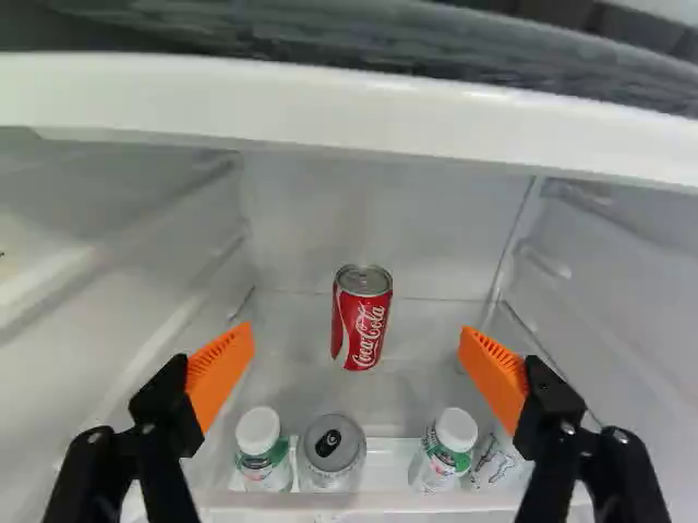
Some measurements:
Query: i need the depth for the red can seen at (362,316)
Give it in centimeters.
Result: ~25.7 centimeters
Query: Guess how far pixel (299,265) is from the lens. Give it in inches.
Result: ~15.1 inches
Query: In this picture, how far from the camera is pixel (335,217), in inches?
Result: ~13.7 inches
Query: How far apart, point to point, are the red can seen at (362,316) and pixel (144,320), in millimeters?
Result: ~172 millimeters
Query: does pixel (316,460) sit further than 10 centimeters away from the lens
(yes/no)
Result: yes
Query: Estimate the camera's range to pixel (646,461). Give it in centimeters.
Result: ~8.8 centimeters
